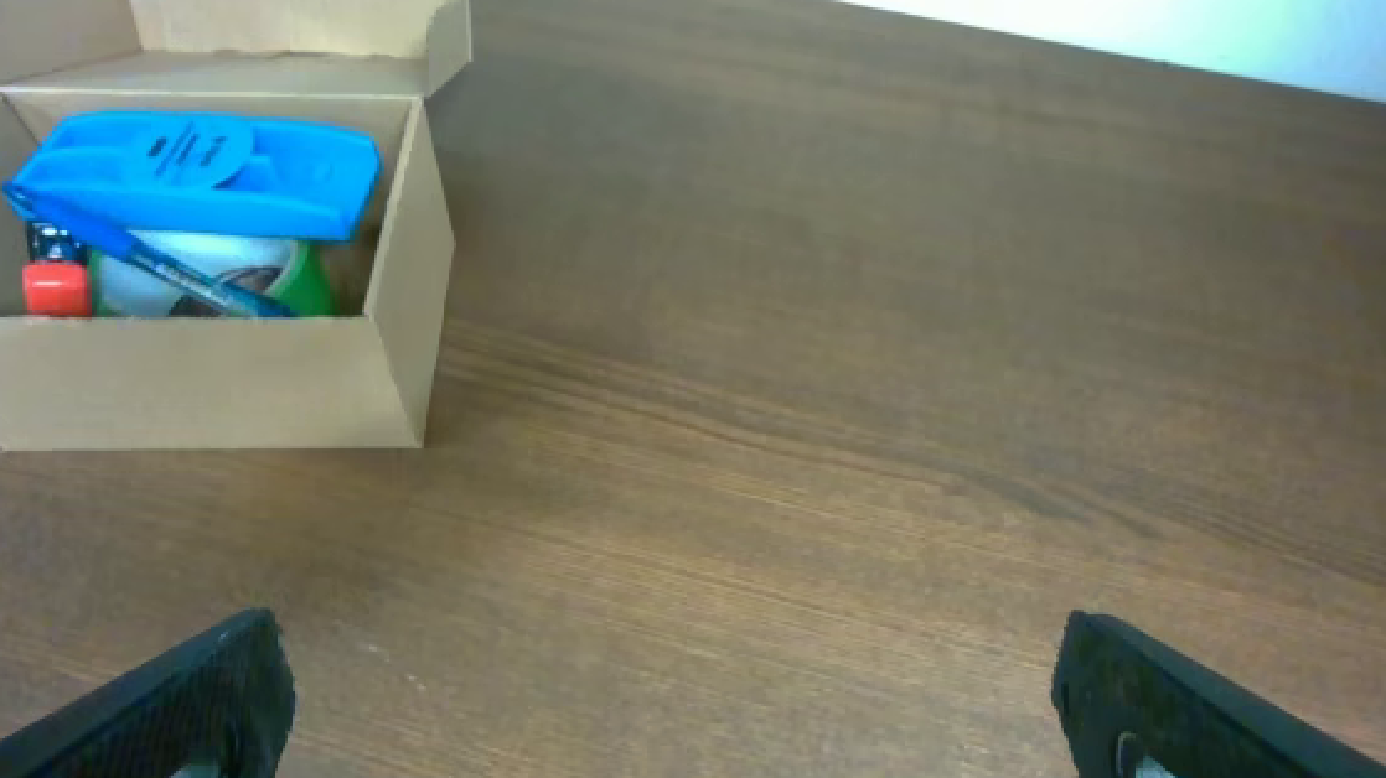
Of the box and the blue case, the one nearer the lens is the blue case.
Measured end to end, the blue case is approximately 14.5 cm.
